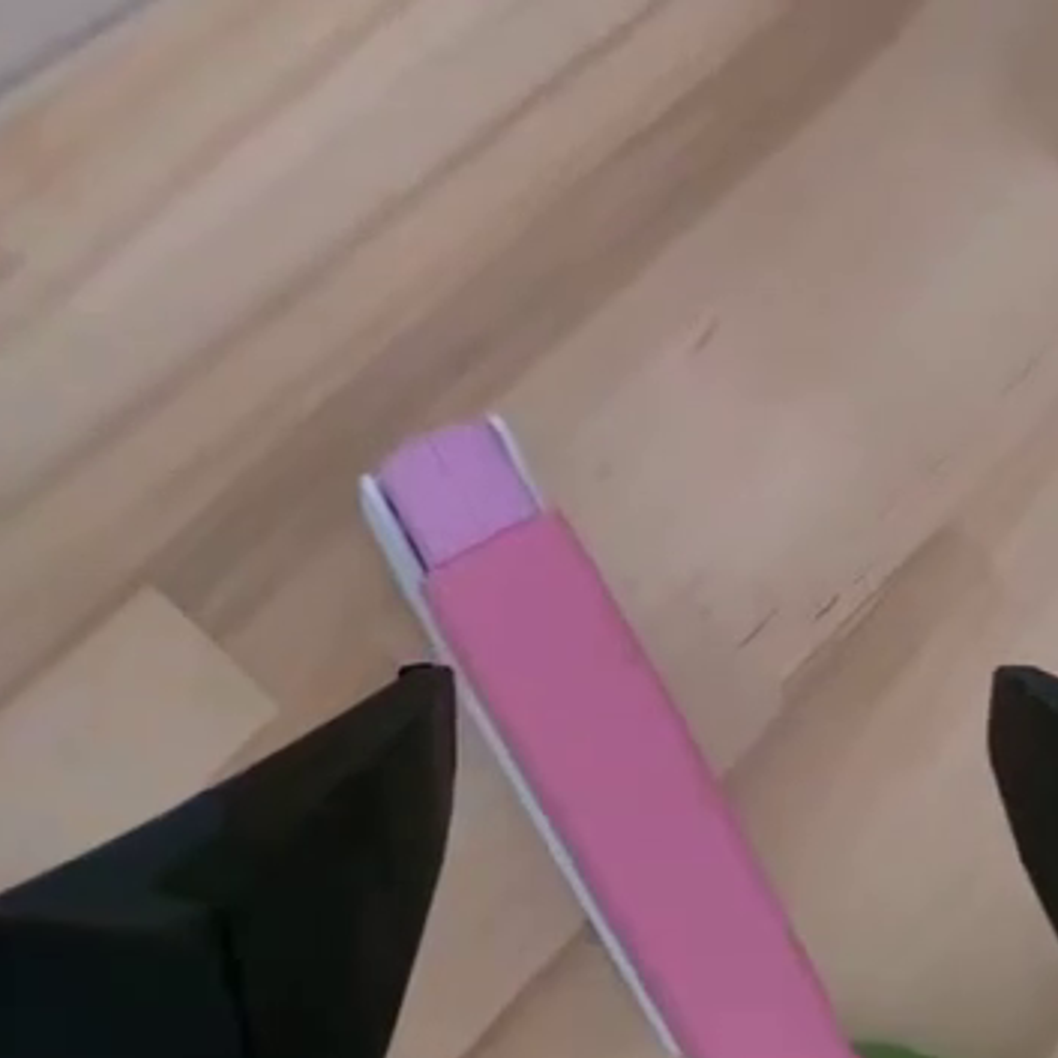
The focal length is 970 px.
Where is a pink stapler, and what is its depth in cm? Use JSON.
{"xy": [567, 702], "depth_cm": 18.7}
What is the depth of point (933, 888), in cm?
28.2
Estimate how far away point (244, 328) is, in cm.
22.8
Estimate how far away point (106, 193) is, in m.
0.219
